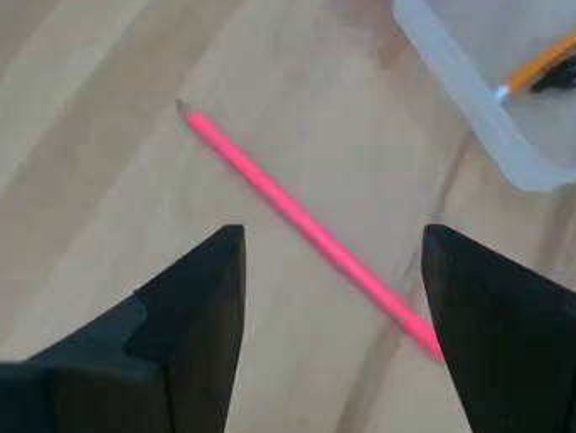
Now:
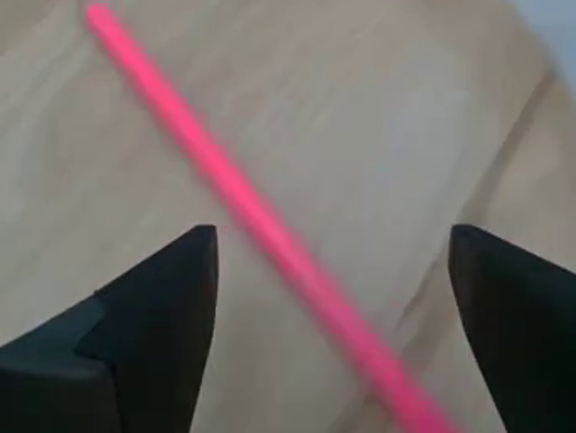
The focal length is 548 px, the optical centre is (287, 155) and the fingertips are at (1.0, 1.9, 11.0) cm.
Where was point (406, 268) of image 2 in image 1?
[401, 251]
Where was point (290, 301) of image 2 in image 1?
[339, 276]
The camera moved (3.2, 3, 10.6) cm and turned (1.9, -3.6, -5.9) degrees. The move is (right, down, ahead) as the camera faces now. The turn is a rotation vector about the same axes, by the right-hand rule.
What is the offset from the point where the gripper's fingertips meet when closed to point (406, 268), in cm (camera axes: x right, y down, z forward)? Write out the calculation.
In image 1: (401, 251)
Lens distortion: small, but there's too little parallax to triangulate reliably
Estimated depth: about 12.8 cm
Right of the camera = (x - centre x) * depth / focal length = (406 - 287) * 12.8 / 548 = 2.8 cm
Down from the camera = (y - centre y) * depth / focal length = (268 - 155) * 12.8 / 548 = 2.6 cm
Offset = (right, down, depth) - fingertips = (2.8, 2.6, 12.8) - (1.0, 1.9, 11.0) = (1.8, 0.7, 1.8) cm
If I closed now, would that point be between the fingertips? maybe
